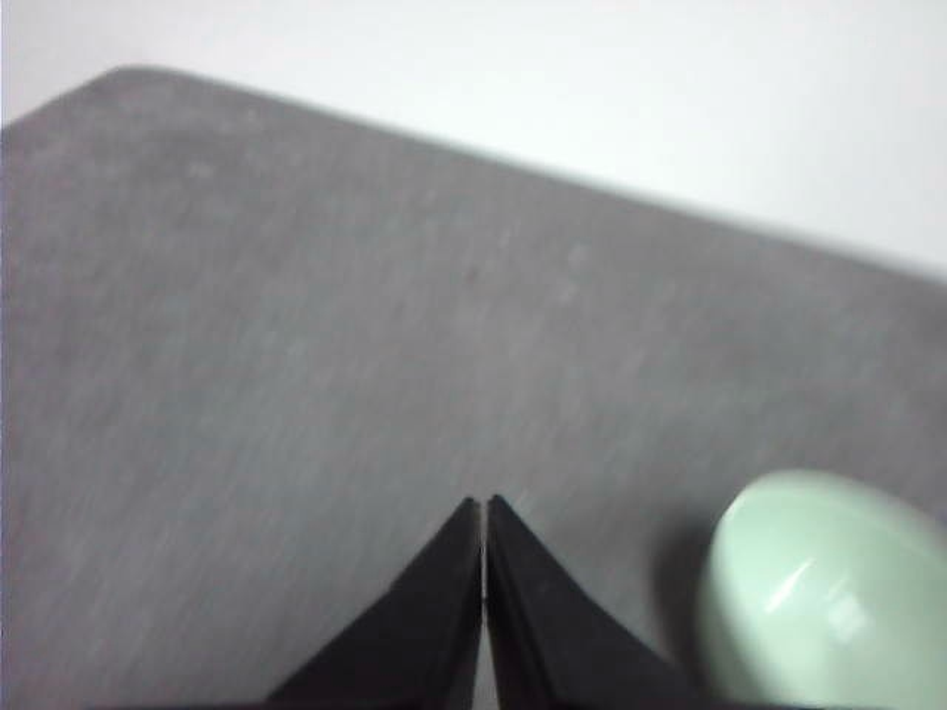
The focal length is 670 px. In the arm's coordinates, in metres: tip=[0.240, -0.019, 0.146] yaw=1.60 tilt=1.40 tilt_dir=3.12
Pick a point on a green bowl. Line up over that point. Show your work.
Green bowl: pixel (823, 595)
Spot straight below the gripper: below the picture
Offset right in the picture ~ 0.188 m
Offset up in the picture ~ 0.118 m
Picture right, in the arm's axes = (cos(yaw), sin(yaw)) = (cos(1.60), sin(1.60)) = (-0.029, 1.000)
Picture up, in the arm's axes = (-sin(yaw), cos(yaw)) = (-1.000, -0.029)
Move = offset right * picture right + offset up * picture up = 0.188 * (-0.029, 1.000) + 0.118 * (-1.000, -0.029) = (-0.123, 0.185) m
Target = tip + move = (0.240, -0.019) + (-0.123, 0.185) = (0.117, 0.166) m
Distance to move = sqrt((-0.123)**2 + 0.185**2) = 0.222 m
Lined up to begin with (within 0.02 m)? 0.222 >= 0.02, so no
